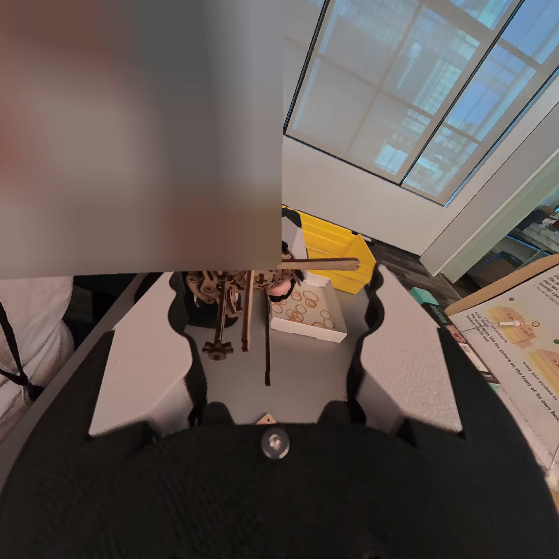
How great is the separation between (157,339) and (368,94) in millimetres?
3126

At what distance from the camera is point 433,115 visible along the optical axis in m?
2.484

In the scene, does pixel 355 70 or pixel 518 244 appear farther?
pixel 518 244

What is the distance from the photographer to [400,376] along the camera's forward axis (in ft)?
0.222

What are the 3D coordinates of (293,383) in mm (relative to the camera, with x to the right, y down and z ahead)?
(25, 178, 400)

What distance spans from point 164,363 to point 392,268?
3073 mm

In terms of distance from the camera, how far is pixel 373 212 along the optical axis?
3.050 metres

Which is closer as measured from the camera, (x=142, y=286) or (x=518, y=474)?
(x=518, y=474)

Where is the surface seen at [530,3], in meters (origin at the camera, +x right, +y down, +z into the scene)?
(2.138, -2.356, 2.001)

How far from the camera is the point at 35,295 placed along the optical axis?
274 millimetres

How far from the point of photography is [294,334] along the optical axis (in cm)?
48.2

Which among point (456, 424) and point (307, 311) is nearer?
point (456, 424)

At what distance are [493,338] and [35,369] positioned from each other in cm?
66.8

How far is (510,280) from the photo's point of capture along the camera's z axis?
0.417 m

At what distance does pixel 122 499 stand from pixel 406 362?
0.075 m

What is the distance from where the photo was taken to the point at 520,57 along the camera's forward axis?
221.0cm

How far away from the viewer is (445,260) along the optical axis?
3.041m

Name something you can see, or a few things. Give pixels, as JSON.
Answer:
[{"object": "yellow bin", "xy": [332, 251]}]
